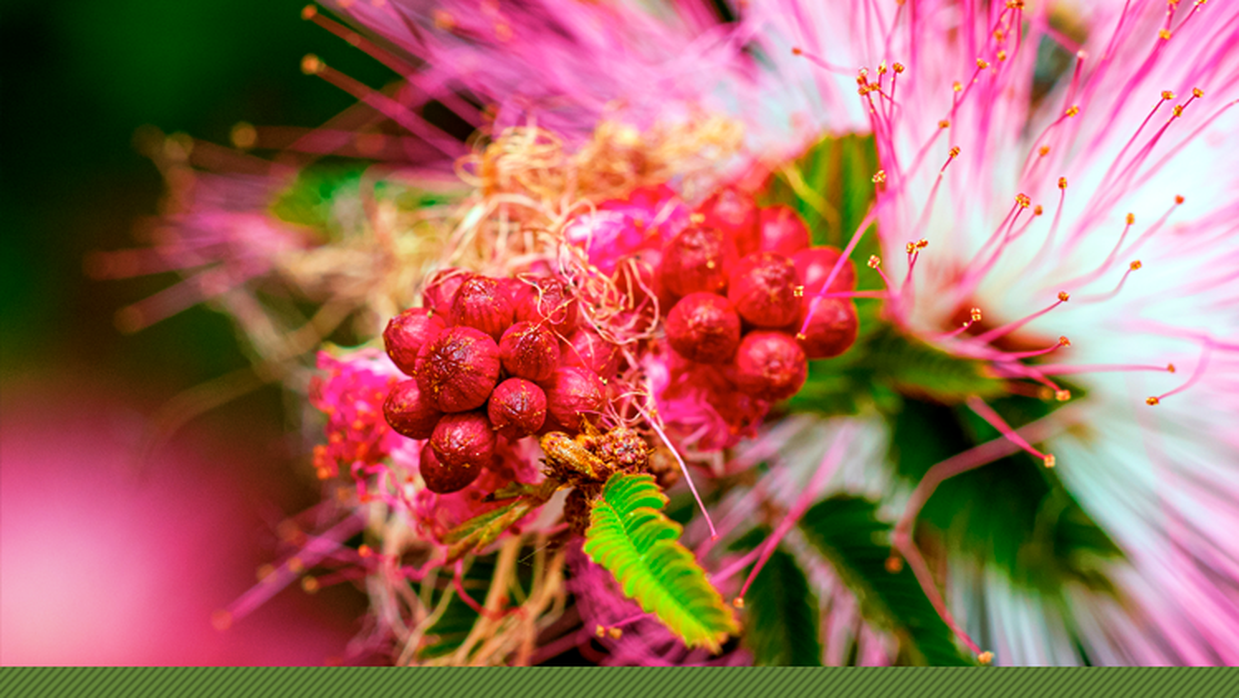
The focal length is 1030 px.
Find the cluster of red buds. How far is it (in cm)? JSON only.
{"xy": [492, 369], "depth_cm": 5.2}
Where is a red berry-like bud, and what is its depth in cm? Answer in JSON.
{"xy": [459, 369], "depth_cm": 5.2}
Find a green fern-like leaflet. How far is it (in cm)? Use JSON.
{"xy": [655, 561], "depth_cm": 4.8}
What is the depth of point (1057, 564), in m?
0.074
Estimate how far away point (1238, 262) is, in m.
0.070
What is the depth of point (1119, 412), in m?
0.077
